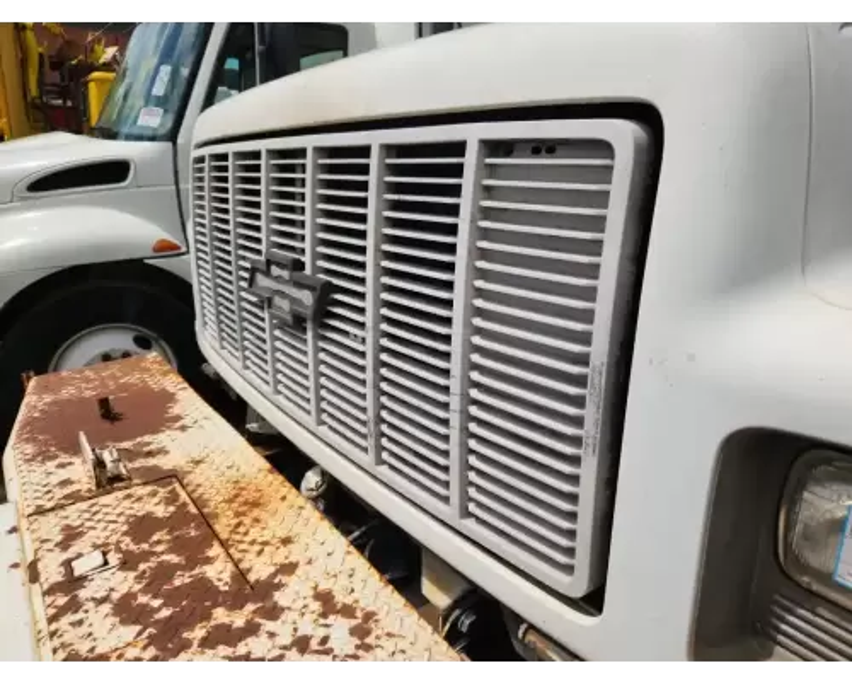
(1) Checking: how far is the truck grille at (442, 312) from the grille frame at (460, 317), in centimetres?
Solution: I'd say 5.2 centimetres.
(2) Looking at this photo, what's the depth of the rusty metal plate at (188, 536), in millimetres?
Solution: Depth: 1934 millimetres.
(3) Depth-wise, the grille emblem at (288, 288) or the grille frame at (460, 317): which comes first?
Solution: That's the grille frame.
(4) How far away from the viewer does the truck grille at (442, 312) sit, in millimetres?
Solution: 1725 millimetres, roughly.
